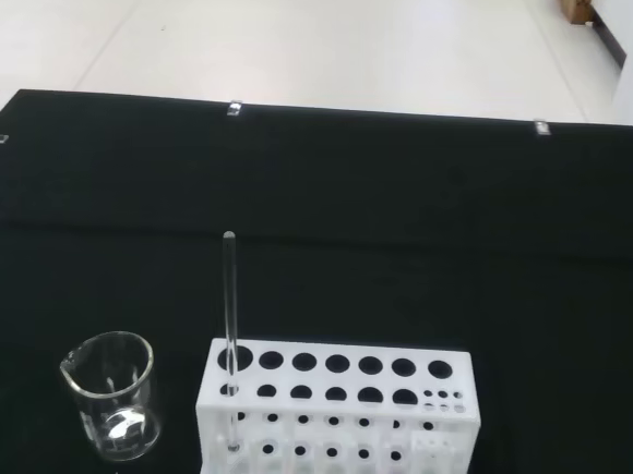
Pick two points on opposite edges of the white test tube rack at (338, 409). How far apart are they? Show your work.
True size ≈ 22.8 cm
Opposite edges: (195, 405), (478, 405)
Size in the image = 478 − 195 = 283 px
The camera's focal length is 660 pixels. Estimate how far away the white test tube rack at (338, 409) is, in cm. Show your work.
Distance from the camera = focal length × true size / size in the image = 660 × 22.8 / 283 = 53.2 cm
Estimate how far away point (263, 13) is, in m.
3.352
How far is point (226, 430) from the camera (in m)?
0.573
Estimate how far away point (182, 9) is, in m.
3.312
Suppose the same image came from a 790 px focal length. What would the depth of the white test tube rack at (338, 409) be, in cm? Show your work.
Distance from the camera = focal length × true size / size in the image = 790 × 22.8 / 283 = 63.6 cm
